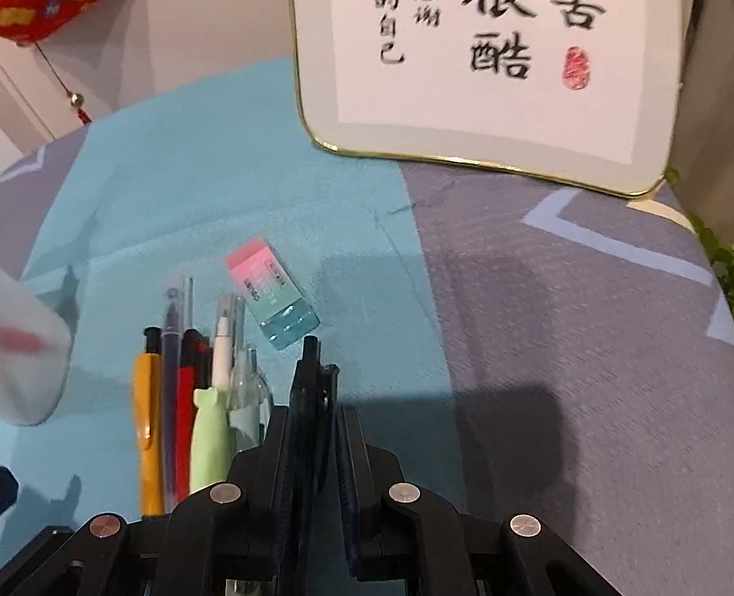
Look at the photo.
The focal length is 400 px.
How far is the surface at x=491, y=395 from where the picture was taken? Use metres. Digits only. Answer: 0.13
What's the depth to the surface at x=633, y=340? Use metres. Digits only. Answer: 0.13
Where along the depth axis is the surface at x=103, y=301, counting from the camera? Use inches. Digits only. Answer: 7
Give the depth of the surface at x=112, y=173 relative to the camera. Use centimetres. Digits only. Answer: 23
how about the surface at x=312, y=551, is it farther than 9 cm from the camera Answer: yep
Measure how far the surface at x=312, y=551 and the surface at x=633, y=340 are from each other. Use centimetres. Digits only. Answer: 14
